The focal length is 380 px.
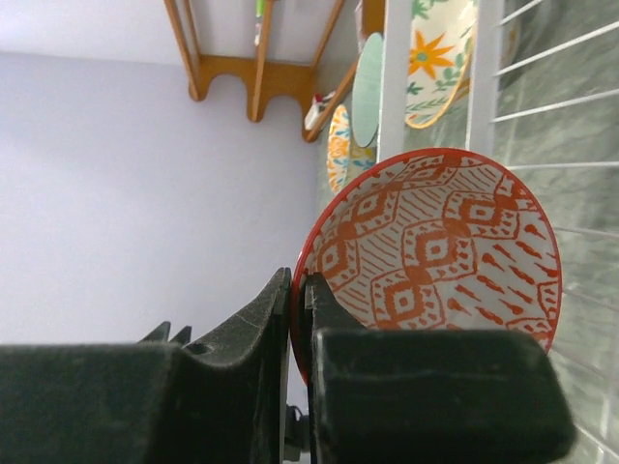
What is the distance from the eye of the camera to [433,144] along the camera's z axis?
369mm

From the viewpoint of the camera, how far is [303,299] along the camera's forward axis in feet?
0.349

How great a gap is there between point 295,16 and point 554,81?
2.081 ft

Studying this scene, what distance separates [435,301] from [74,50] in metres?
0.980

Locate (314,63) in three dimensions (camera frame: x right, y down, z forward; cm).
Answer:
(-0.5, -39.7, 90.7)

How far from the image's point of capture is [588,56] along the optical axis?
0.203m

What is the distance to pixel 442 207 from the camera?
17.2 cm

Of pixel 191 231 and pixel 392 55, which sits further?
pixel 191 231

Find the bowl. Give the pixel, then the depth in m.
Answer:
[435, 251], 0.176 m

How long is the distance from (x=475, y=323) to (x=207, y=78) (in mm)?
878

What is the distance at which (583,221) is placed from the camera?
20.3cm

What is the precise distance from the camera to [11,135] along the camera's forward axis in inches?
33.33

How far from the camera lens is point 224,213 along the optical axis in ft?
3.069

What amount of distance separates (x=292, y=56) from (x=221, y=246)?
48.4cm

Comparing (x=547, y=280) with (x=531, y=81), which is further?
(x=531, y=81)

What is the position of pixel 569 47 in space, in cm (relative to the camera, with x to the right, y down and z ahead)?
(14.5, -10.4, 21.5)

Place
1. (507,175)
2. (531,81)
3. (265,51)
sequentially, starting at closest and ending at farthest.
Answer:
(507,175)
(531,81)
(265,51)

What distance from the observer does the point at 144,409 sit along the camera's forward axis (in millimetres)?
29
